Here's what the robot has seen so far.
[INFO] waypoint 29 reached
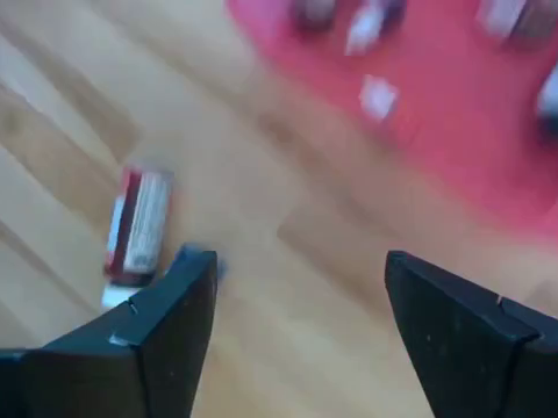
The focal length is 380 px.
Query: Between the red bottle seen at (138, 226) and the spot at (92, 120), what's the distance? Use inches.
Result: 4.4 inches
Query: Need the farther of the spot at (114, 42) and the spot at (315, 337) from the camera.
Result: the spot at (114, 42)
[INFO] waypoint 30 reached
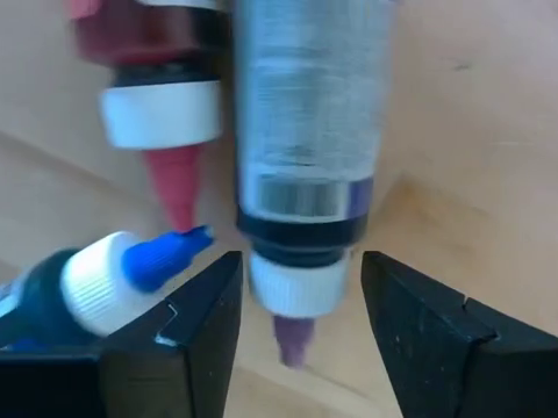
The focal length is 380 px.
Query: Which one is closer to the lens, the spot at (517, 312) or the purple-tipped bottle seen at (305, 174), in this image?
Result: the purple-tipped bottle seen at (305, 174)
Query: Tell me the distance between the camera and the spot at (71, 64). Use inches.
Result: 4.5 inches
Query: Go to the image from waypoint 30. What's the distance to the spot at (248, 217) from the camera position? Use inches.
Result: 3.6 inches
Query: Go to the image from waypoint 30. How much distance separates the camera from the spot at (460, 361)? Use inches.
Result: 2.5 inches
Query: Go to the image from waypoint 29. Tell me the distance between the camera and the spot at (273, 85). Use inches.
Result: 11.3 inches
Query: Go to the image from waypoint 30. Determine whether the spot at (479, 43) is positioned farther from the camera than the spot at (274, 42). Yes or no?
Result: yes
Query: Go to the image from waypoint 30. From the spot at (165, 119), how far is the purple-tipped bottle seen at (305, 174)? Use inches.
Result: 1.4 inches
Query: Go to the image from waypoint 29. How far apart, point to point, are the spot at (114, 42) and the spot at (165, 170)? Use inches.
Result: 4.7 inches
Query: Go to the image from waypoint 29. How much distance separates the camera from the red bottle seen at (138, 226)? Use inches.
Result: 10.0 inches
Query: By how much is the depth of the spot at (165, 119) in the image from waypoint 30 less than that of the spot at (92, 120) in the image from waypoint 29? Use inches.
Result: 8.5 inches
